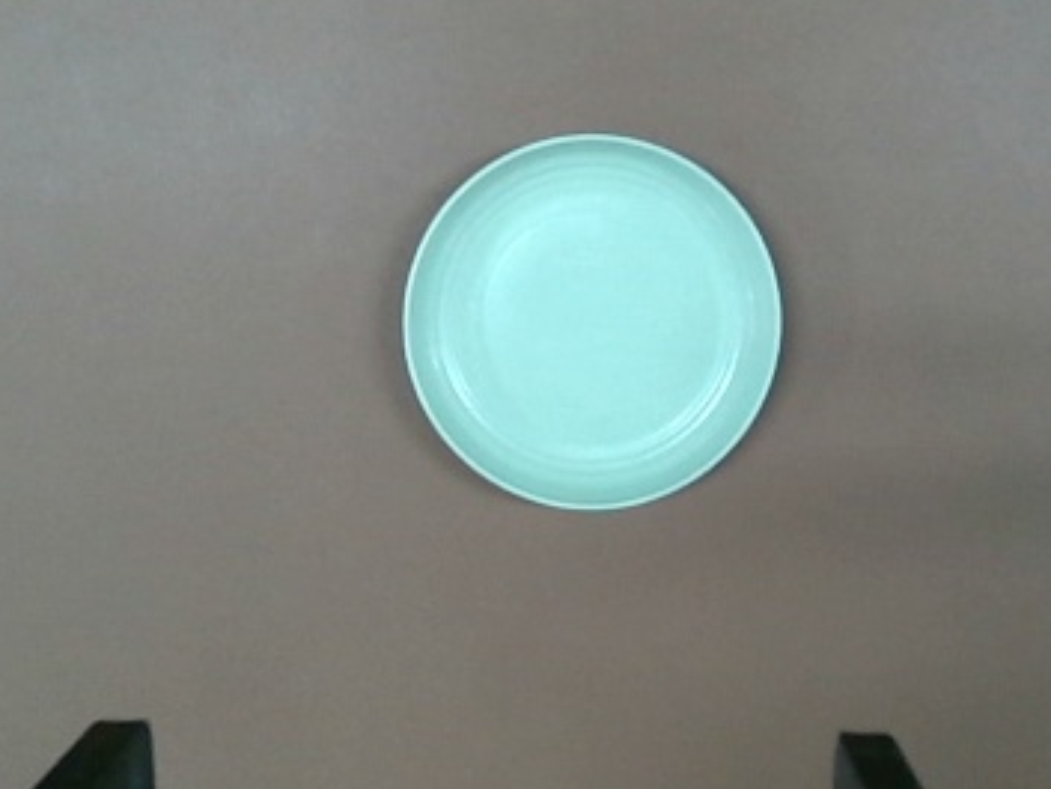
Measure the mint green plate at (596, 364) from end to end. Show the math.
Actual span ≈ 19.9 cm
Edge pixels: (403, 323), (781, 323)
Apparent span = 781 - 403 = 378 px
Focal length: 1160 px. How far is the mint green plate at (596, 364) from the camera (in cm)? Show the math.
Depth = focal length · actual span / apparent span = 1160 · 19.9 / 378 = 61.1 cm
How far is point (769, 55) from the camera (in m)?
0.615
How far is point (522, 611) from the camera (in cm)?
65.7
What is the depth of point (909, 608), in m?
0.660
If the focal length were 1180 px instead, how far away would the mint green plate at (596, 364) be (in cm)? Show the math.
Depth = focal length · actual span / apparent span = 1180 · 19.9 / 378 = 62.1 cm
